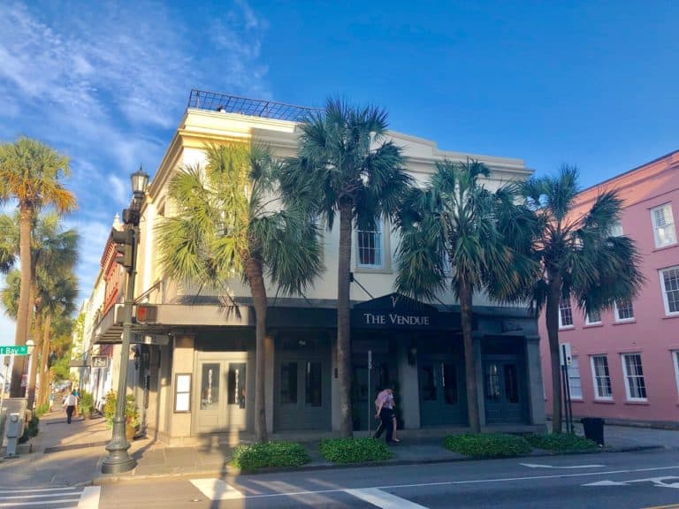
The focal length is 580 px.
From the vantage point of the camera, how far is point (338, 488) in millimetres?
10156

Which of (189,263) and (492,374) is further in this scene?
(492,374)

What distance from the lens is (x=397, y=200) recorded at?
15.2 metres

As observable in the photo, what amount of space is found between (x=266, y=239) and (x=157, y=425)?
27.9ft

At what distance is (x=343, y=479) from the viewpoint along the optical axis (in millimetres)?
11273

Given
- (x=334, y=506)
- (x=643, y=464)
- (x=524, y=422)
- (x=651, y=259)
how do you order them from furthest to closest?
1. (x=651, y=259)
2. (x=524, y=422)
3. (x=643, y=464)
4. (x=334, y=506)

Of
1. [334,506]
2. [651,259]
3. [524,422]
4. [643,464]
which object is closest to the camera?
[334,506]

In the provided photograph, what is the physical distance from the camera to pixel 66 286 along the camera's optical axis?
36094mm

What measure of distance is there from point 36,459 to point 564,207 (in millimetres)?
15868

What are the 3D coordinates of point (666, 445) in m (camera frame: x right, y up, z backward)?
(9.66, -5.66, -17.03)

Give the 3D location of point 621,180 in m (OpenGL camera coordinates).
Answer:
(12.90, 3.38, -26.38)

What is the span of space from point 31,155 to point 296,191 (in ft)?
32.5

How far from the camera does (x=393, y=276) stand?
1912 cm

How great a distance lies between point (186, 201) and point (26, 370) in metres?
14.3

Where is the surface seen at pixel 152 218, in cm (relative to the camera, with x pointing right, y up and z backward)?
(-741, 142, -2283)

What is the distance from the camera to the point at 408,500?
883cm

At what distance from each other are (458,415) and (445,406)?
574 mm

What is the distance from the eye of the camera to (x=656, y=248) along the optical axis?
24.8 metres

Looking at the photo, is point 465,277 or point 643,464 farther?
point 465,277

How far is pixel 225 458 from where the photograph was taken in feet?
46.3

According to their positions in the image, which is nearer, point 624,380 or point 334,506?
point 334,506

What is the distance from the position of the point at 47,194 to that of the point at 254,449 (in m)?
11.6

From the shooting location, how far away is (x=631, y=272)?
16875mm
